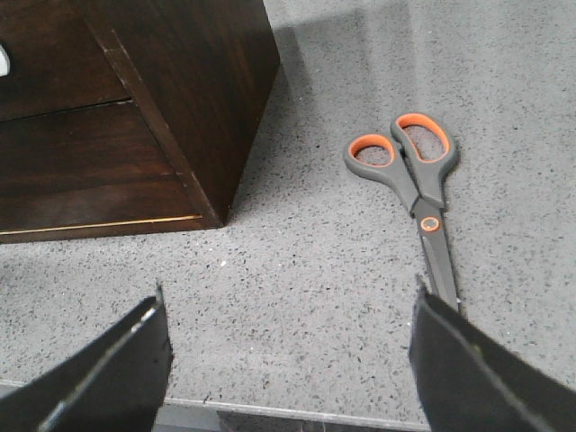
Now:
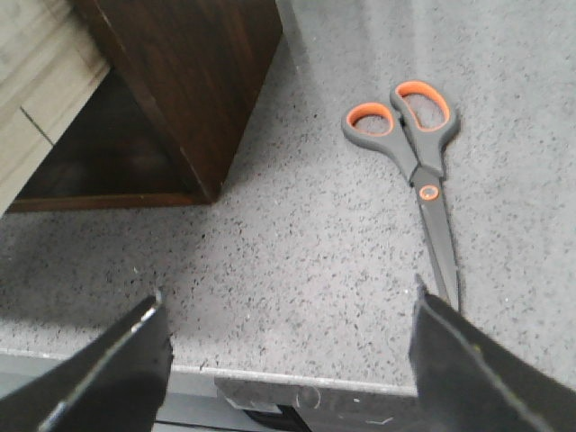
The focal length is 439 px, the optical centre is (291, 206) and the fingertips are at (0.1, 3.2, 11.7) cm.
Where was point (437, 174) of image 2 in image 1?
[437, 205]
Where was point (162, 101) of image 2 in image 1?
[174, 128]
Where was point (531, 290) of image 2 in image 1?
[532, 323]
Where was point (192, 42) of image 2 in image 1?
[200, 73]
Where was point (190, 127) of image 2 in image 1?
[200, 153]
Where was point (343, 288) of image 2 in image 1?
[346, 320]
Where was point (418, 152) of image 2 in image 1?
[419, 183]
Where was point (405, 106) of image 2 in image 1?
[405, 138]
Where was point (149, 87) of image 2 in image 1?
[163, 115]
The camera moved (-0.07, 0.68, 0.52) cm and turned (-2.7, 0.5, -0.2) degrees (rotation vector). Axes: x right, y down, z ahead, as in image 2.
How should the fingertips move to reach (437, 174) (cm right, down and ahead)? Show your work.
Same point in image 1: (437, 205)
Lens distortion: small
With the camera's turn undone = (437, 205) rotated by (2.7, -0.5, 0.2) degrees = (433, 185)
Parallax in y = 185 − 174 = 11 px
Pixels from centre = 185 − 206 = -21 px
Depth = (focal length × move down − pixels from centre × move ahead) ÷ parallax = (439 × 0.68 − (-21) × 0.52) ÷ 11 = (298.52 − (-10.92)) ÷ 11 = 309.44 ÷ 11 = 28.1 cm
Right of the camera = (x − centre x) × depth ÷ focal length = (437 − 291) × 28.1 ÷ 439 = 9.3 cm
Down from the camera = (y − centre y) × depth ÷ focal length = (174 − 206) × 28.1 ÷ 439 = -2.0 cm
From the fingertips = (right, down, depth) − fingertips = (9.3, -2.0, 28.1) − (0.1, 3.2, 11.7) = (9.2, -5.2, 16.4) cm
Is that point where the fingertips would close? no
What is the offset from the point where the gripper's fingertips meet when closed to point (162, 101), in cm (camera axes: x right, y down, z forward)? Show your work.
Same point in image 1: (174, 128)
Lens distortion: small
With the camera's turn undone = (174, 128) rotated by (2.7, -0.5, 0.2) degrees = (169, 106)
Parallax in x = 169 − 162 = 7 px, too small to triangulate
Depth by eye ≈ 26.9 cm
Right of the camera = (x − centre x) × depth ÷ focal length = (162 − 291) × 26.9 ÷ 439 = -7.9 cm
Down from the camera = (y − centre y) × depth ÷ focal length = (101 − 206) × 26.9 ÷ 439 = -6.4 cm
From the fingertips = (right, down, depth) − fingertips = (-7.9, -6.4, 26.9) − (0.1, 3.2, 11.7) = (-8.0, -9.6, 15.2) cm
Is that point where the fingertips would close? no
